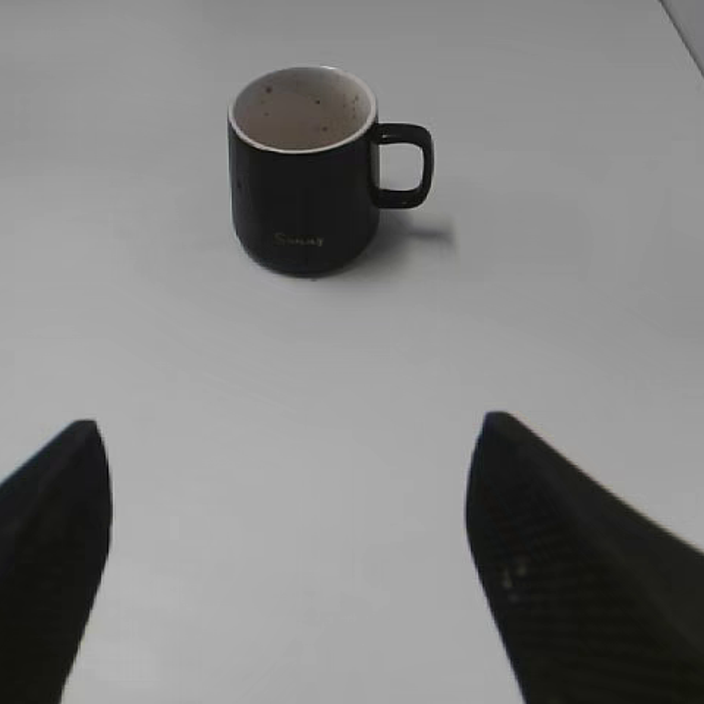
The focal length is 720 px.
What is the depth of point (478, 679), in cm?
29.3
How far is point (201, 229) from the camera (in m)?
0.45
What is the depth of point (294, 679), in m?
0.29
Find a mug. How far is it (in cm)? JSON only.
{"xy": [307, 135], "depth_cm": 43.7}
